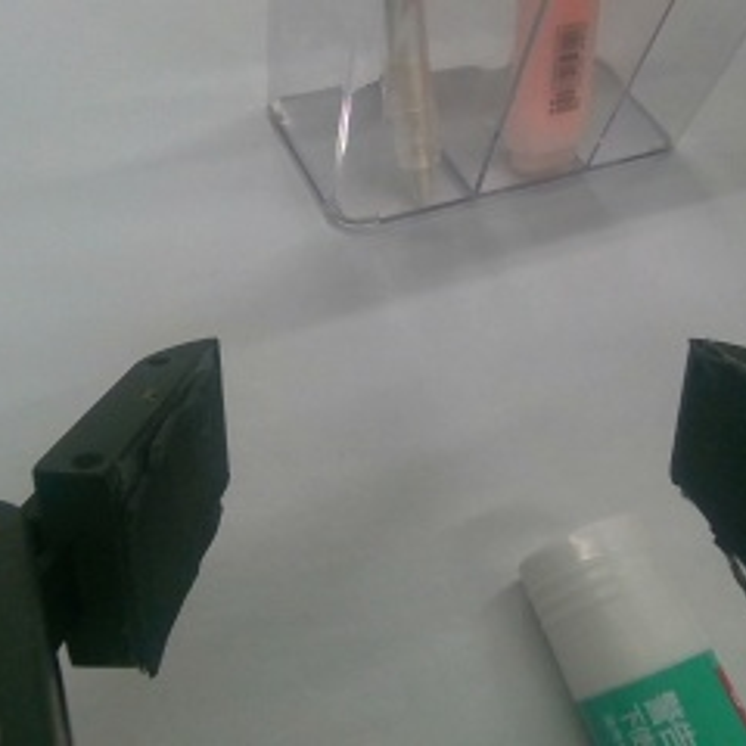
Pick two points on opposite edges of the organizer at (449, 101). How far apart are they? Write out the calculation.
Physical span ≈ 13.4 cm
Edges: (268, 113), (694, 113)
Apparent span = 694 − 268 = 426 px
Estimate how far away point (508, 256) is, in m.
0.191
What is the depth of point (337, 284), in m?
0.176
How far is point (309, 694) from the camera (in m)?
0.123
